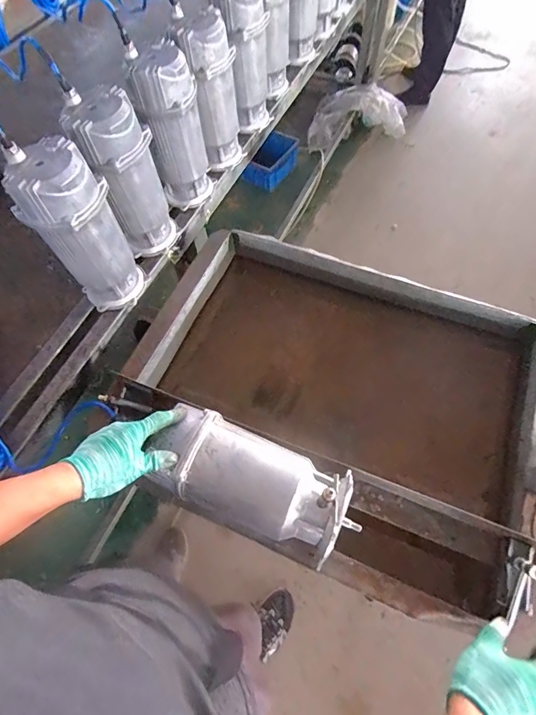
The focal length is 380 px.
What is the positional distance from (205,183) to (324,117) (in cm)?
174.1

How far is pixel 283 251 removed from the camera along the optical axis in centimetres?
91.0

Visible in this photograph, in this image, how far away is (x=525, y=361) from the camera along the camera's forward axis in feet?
2.580

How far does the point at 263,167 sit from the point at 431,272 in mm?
1041

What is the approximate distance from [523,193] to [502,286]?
67.2 cm

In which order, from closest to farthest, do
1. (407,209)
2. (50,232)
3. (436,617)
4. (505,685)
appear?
(505,685)
(436,617)
(50,232)
(407,209)

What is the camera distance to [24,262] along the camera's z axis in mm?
925

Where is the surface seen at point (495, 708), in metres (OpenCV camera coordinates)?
(0.244, 0.377, 0.410)

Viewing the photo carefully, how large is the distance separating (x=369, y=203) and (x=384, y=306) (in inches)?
56.12

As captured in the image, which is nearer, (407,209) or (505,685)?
(505,685)

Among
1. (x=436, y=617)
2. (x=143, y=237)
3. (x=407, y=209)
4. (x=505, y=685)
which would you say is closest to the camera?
(x=505, y=685)

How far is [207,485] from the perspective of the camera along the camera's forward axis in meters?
0.538

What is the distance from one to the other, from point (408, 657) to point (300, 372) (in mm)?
909

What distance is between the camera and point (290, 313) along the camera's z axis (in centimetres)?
99.7

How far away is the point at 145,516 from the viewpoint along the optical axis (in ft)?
4.581

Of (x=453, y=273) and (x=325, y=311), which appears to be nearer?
(x=325, y=311)

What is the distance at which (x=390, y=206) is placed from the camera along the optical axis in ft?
6.945

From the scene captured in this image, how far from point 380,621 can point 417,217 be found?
6.198 feet

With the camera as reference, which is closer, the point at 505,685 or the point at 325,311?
the point at 505,685

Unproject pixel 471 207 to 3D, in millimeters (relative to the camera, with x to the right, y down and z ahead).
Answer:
(1116, -823, 2093)

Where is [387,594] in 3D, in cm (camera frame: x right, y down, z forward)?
(17.9, 35.4, 56.8)

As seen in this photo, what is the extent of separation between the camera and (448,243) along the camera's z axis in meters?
2.017

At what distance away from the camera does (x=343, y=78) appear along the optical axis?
2.376 m
